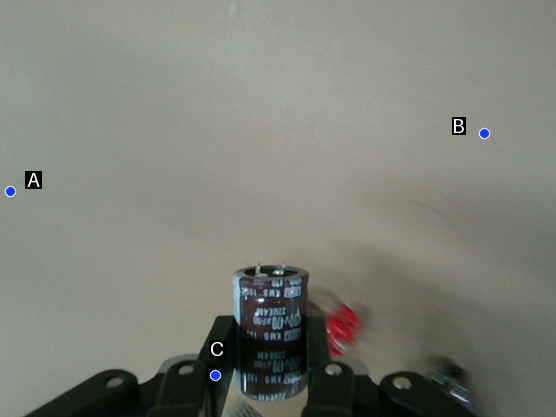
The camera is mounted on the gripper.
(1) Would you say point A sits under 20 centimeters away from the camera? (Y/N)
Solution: N
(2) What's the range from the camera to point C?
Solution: Point C sits about 12.6 centimeters away.
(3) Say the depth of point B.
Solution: Maybe 25.0 centimeters.
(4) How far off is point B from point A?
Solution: Straight line: 41.9 centimeters.
